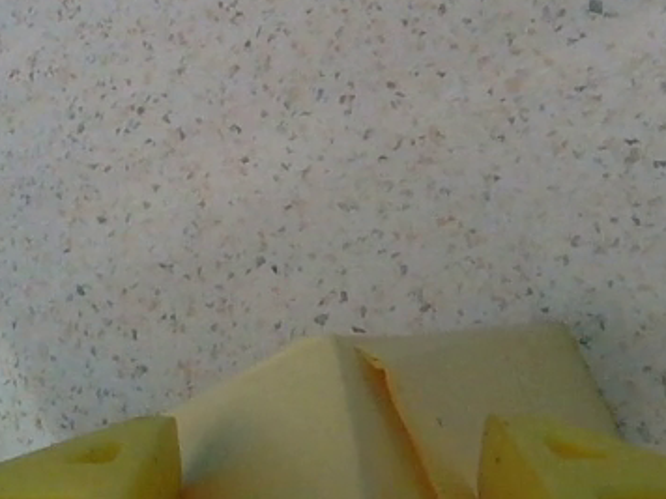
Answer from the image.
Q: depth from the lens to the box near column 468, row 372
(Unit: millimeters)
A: 129 millimeters
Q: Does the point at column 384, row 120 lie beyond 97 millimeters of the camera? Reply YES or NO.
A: YES
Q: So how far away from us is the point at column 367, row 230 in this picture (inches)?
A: 8.1 inches
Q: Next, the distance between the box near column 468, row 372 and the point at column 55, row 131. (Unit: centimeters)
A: 19.8 centimeters
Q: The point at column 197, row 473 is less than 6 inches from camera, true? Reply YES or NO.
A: YES
